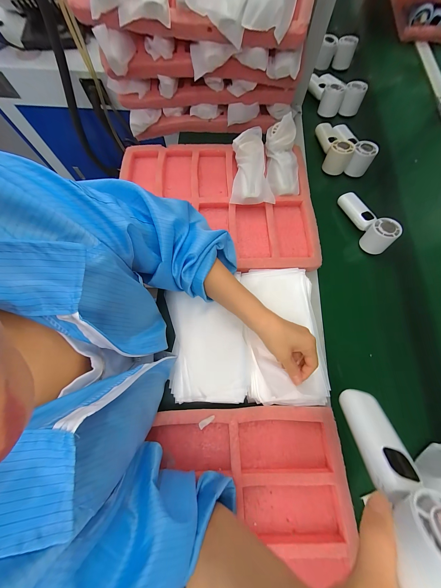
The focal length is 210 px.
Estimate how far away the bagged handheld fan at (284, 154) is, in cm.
46.1
